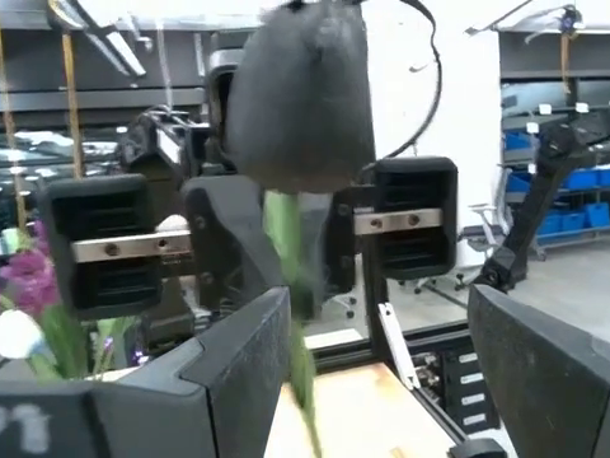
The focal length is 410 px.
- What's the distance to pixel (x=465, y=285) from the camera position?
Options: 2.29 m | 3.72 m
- 3.72 m
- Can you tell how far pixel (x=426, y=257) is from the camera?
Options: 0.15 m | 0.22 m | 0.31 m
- 0.22 m
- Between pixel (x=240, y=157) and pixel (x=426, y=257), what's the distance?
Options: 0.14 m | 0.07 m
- 0.14 m
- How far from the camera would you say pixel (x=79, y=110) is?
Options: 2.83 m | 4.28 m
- 4.28 m
